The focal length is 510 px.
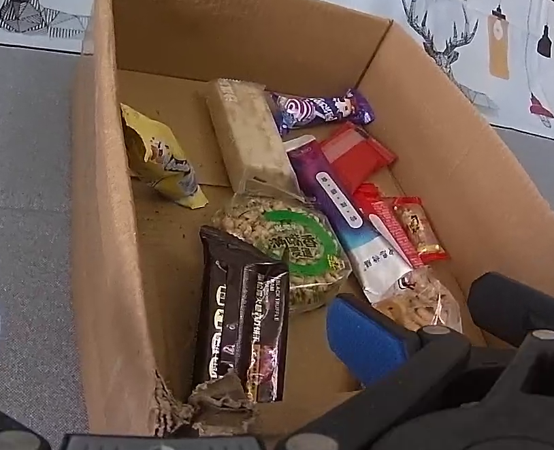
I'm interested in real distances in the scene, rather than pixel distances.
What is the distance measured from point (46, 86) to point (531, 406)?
43.0cm

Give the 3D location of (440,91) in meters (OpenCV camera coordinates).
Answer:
(0.143, -0.108, 0.407)

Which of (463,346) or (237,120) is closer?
(463,346)

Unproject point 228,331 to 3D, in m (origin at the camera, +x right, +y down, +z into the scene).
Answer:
(-0.022, 0.052, 0.242)

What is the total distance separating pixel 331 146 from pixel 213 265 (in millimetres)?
200

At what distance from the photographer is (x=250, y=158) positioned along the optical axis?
1.131 feet

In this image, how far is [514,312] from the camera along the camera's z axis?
0.153m

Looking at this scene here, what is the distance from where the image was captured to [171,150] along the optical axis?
0.268 meters

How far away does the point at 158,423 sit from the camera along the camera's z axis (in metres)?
0.135

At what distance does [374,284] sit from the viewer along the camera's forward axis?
328 mm

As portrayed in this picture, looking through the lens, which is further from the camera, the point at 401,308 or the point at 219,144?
the point at 219,144

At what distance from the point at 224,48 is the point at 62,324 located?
0.898 feet

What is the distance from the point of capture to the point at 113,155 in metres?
0.180

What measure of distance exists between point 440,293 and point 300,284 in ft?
0.289

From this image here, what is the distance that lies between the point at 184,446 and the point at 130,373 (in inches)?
3.95

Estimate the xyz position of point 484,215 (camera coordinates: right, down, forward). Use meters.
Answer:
(0.161, -0.004, 0.365)

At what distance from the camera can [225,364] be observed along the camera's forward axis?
23.6cm

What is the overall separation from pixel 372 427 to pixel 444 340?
3.6 centimetres

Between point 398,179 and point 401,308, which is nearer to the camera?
point 401,308

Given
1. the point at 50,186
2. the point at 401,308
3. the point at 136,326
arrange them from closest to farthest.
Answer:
the point at 136,326 < the point at 401,308 < the point at 50,186

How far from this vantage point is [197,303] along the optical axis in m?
0.294

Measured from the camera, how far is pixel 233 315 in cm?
24.7

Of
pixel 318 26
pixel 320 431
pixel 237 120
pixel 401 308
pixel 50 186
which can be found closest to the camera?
pixel 320 431
